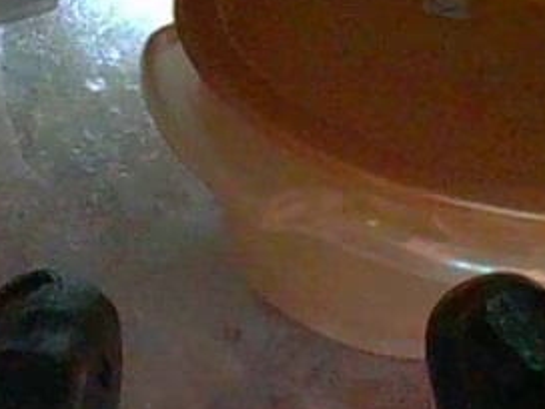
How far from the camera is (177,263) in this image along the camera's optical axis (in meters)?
0.189

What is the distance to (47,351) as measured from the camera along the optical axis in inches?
2.97

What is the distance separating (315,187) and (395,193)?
0.56 inches

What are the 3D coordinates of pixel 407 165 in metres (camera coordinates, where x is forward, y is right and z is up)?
(0.147, 0.024, 0.007)

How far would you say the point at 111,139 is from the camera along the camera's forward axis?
22.0 cm

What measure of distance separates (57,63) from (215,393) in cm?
12.5

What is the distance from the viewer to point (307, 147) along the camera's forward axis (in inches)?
5.60

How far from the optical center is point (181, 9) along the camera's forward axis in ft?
0.584

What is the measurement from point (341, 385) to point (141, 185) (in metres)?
0.074

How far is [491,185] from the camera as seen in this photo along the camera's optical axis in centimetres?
14.7

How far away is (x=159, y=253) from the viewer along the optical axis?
0.191 m

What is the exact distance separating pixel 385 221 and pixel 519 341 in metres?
0.063

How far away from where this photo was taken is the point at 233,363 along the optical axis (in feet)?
0.561

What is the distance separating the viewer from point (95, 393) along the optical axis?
7.8cm

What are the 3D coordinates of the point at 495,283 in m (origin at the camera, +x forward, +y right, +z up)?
(0.101, 0.027, -0.010)

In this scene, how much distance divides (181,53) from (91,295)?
8.4 centimetres

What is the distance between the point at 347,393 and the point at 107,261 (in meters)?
0.062

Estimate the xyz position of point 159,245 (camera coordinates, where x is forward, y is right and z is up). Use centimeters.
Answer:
(19.2, -2.7, -1.0)
